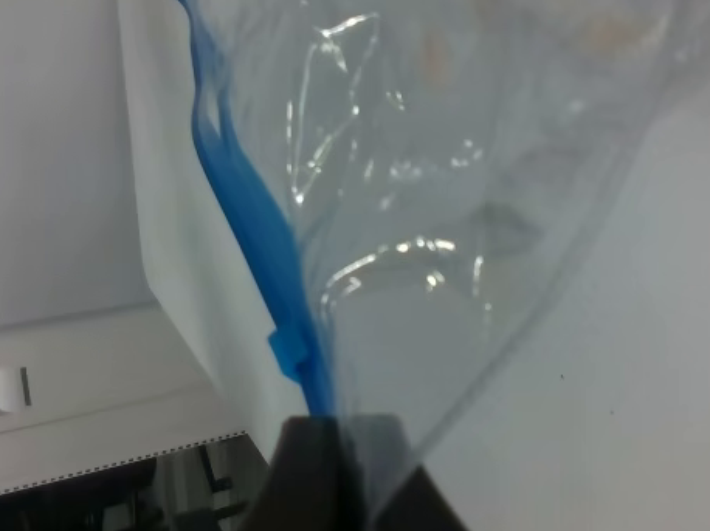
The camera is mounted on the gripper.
* **the point at (592, 480) range from camera:** 11.5 inches
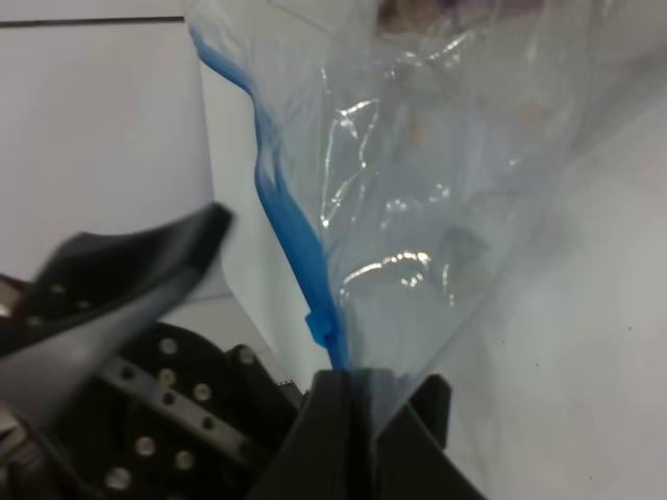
* **the point at (486, 176) range from camera:** 10.9 inches
